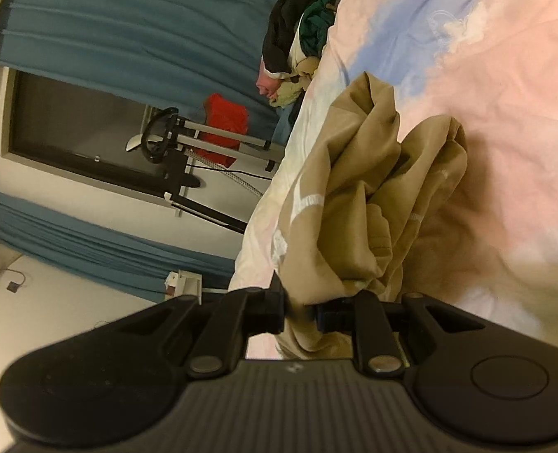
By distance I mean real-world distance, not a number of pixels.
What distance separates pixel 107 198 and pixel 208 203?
2.449 feet

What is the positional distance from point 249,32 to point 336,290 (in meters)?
1.717

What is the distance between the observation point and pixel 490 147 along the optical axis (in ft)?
0.697

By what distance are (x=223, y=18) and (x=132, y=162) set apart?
1.168 meters

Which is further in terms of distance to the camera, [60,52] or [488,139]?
[60,52]

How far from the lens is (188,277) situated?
6.651ft

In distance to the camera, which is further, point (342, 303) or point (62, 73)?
point (62, 73)

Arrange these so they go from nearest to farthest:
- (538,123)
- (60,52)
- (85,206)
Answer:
1. (538,123)
2. (60,52)
3. (85,206)

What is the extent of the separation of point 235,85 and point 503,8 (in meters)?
1.573

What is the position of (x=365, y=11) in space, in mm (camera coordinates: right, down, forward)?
(158, -400, 453)

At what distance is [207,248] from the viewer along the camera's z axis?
7.324 ft

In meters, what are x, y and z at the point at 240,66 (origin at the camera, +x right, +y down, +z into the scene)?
(-0.223, -0.876, 1.523)

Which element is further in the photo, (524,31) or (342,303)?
(524,31)

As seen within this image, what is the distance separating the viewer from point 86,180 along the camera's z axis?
1867 millimetres

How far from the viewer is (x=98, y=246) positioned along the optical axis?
199.5 centimetres

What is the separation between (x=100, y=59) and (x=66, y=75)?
24.8 cm

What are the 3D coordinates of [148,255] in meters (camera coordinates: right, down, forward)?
(-0.937, 0.219, 2.068)

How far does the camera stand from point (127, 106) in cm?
174.9

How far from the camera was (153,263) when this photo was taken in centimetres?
211.3

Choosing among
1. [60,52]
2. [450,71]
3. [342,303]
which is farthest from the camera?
[60,52]

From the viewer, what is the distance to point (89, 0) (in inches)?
44.40

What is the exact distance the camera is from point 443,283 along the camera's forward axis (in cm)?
23.5

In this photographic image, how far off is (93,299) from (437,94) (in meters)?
2.466
